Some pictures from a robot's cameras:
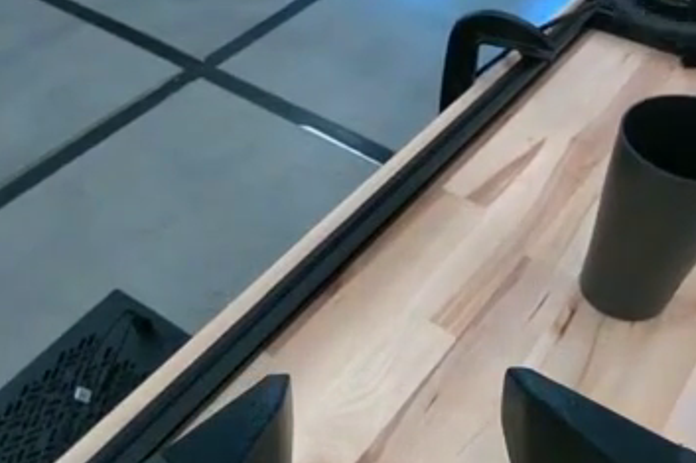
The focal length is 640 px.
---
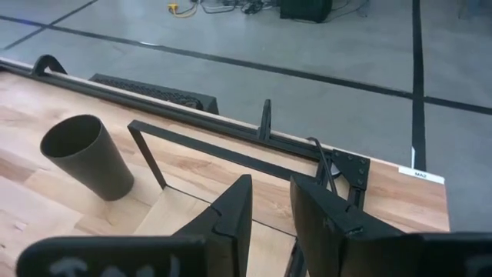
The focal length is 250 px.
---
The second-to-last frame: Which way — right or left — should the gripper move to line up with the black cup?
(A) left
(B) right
(B)
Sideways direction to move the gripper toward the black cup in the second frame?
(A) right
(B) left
(B)
